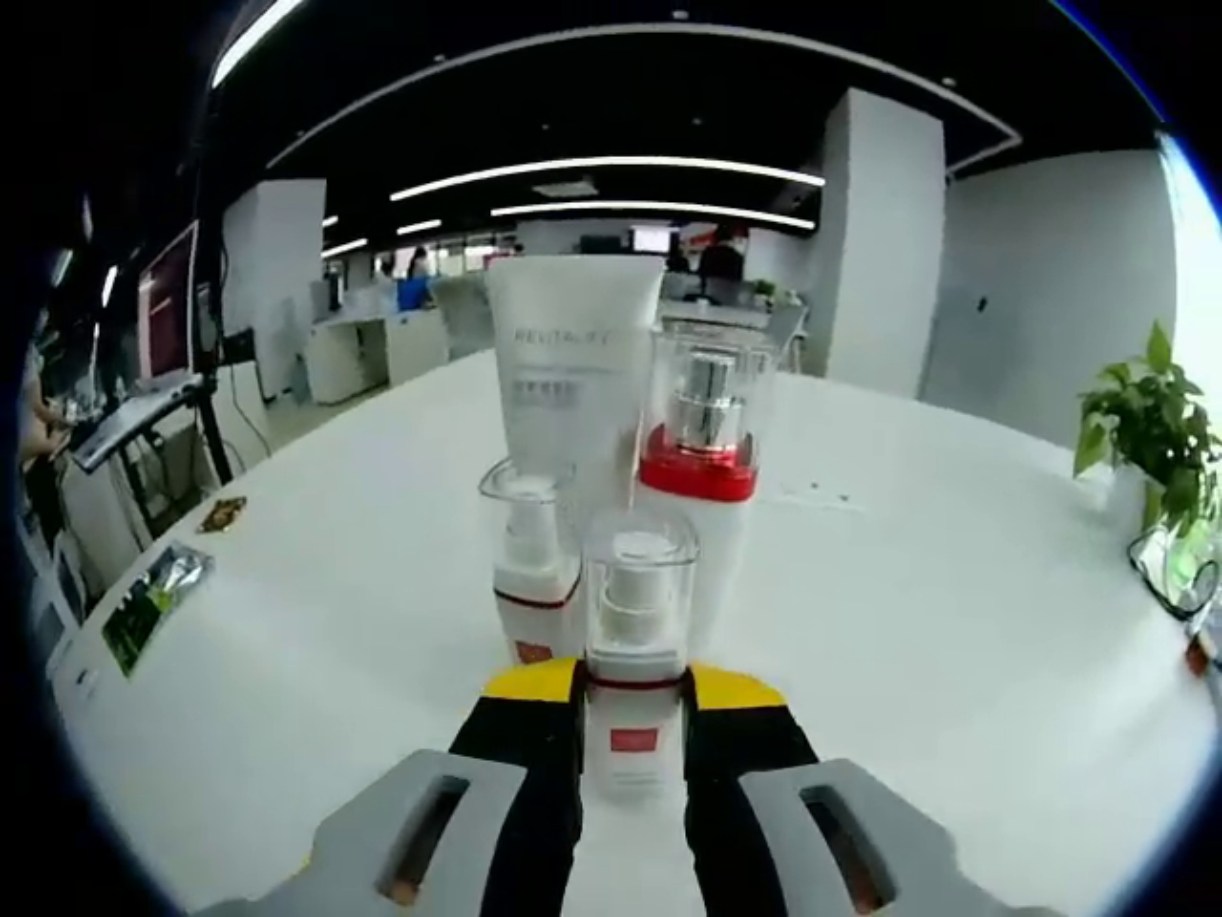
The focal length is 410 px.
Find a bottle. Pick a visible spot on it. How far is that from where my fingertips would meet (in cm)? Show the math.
Where the fingertips would meet: pixel (670, 643), depth: about 12.8 cm
Bottle: pixel (711, 381), depth: about 11.6 cm
Forward = object depth - fingertip depth = 11.6 - 12.8 = -1.2 cm
Right of the fingertips: about 1.1 cm
Down from the fingertips: about -8.4 cm
Distance = sqrt(forward^2 + right^2 + down^2) = sqrt((-1.2)^2 + 1.1^2 + (-8.4)^2) = 8.6 cm
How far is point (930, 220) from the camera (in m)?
1.678
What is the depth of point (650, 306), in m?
0.118
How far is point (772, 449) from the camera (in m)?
0.464
